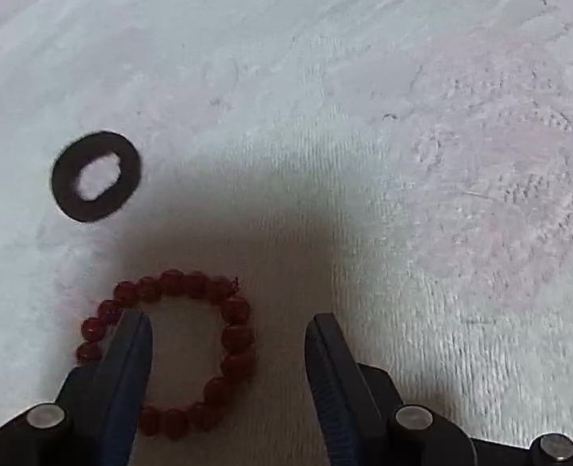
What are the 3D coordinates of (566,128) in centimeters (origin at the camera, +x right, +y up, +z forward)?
(10.6, 3.6, 16.0)

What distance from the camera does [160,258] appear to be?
0.179m

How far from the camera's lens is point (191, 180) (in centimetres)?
19.4

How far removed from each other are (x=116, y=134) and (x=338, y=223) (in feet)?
0.383

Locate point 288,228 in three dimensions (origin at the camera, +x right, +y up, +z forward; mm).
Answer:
(1, 1, 171)

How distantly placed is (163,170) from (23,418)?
0.462ft

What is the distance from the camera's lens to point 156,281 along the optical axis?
0.169 metres

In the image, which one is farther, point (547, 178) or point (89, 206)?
point (89, 206)

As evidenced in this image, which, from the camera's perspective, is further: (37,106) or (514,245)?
(37,106)

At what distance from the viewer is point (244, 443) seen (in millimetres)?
137

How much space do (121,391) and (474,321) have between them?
10.0cm

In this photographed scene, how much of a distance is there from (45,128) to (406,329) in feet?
0.702

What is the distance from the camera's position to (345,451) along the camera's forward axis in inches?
3.24

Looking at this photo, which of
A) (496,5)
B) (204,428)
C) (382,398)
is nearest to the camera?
(382,398)

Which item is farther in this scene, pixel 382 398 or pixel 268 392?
pixel 268 392

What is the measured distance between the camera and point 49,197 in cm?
21.6

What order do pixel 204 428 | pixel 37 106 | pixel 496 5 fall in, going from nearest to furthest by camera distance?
pixel 204 428
pixel 496 5
pixel 37 106

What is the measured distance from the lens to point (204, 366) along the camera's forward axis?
0.152m

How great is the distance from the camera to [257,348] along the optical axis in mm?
151

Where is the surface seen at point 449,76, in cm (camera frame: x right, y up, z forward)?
(6.7, 6.1, 18.5)

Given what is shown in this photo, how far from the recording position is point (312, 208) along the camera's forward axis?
0.565ft

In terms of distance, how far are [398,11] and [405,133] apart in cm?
7.6

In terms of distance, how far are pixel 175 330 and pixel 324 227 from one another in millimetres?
61
